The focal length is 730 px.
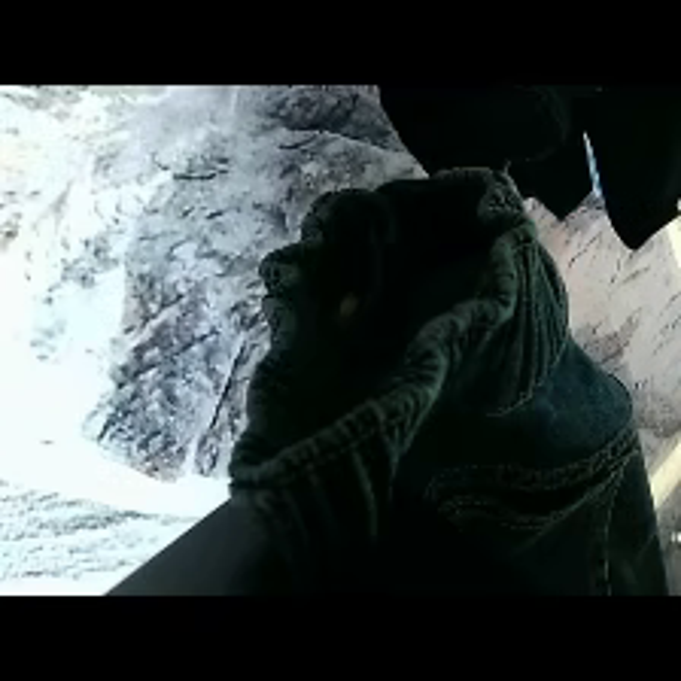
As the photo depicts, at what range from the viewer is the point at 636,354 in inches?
19.42

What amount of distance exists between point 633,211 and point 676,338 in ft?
0.427

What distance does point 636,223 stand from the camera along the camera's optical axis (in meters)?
0.443

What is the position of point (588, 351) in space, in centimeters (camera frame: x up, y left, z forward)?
(0.1, -17.2, 46.5)

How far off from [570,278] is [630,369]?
3.23 inches

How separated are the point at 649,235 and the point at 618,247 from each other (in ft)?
0.144

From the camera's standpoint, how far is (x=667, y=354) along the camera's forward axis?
51.4 centimetres

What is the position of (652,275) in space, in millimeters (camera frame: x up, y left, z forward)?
(54, -233, 510)

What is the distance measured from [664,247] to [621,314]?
0.235 feet

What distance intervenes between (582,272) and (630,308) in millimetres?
56

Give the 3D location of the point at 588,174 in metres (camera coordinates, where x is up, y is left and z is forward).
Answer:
(0.093, -0.141, 0.382)

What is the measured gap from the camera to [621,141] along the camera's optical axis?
0.420m

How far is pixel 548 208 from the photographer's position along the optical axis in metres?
0.377

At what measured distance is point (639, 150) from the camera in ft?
1.378

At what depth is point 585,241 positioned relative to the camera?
46.9 cm

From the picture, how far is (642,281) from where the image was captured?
50.4 cm

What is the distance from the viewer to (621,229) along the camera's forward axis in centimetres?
44.8
